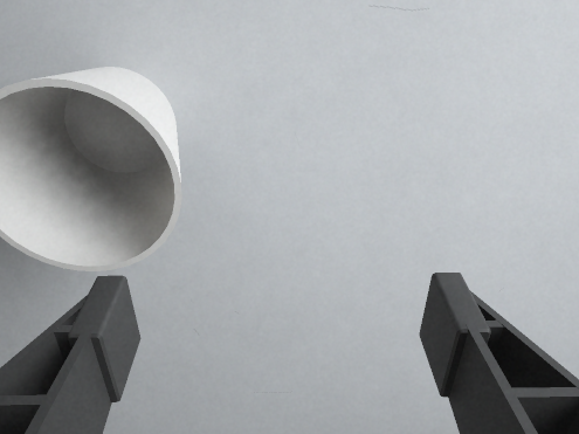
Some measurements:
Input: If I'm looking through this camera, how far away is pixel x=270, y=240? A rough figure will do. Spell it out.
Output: three hundred ten millimetres
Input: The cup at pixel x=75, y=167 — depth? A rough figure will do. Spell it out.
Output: two hundred fifty-nine millimetres
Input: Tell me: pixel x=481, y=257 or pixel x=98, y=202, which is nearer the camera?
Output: pixel x=98, y=202
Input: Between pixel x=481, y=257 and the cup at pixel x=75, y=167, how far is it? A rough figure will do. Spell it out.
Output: two hundred sixty-six millimetres
